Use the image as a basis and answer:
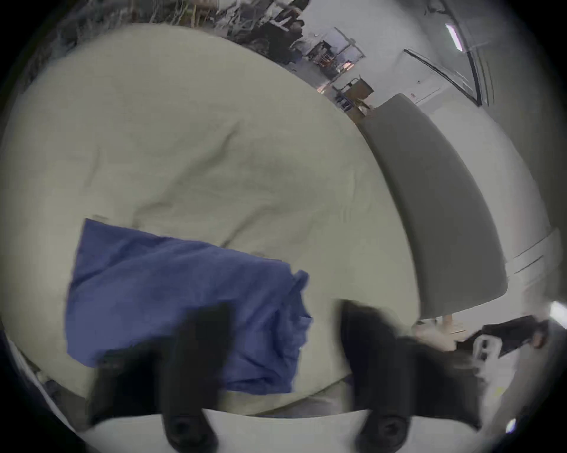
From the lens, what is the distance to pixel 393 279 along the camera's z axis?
480mm

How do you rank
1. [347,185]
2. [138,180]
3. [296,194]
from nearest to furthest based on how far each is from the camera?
[138,180], [296,194], [347,185]

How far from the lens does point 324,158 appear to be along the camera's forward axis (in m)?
0.478

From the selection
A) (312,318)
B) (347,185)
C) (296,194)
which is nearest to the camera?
(312,318)

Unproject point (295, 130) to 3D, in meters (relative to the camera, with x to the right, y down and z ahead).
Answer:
(0.035, -0.286, 0.444)

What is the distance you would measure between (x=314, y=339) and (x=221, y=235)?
21.8 cm

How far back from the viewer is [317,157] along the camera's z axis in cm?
45.0

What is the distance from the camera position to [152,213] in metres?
0.165

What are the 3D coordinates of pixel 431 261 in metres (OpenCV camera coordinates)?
(0.731, 0.171, 0.614)

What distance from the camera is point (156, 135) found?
192 millimetres

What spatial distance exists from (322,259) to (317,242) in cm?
3.3

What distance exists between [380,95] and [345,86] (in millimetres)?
2713

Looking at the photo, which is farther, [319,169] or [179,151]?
[319,169]

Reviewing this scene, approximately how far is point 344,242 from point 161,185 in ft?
1.206

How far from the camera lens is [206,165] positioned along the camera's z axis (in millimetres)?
233

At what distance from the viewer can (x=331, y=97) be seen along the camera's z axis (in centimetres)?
402.8

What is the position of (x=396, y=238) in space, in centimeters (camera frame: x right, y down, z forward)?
(49.0, 5.1, 62.6)

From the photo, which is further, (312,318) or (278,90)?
(278,90)

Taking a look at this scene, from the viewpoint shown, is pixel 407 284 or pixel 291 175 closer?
pixel 291 175

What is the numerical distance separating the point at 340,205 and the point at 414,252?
0.625 m

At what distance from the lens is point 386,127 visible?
92.5 centimetres

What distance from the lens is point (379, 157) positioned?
96.3 cm

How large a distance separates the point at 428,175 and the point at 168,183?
1.095 m
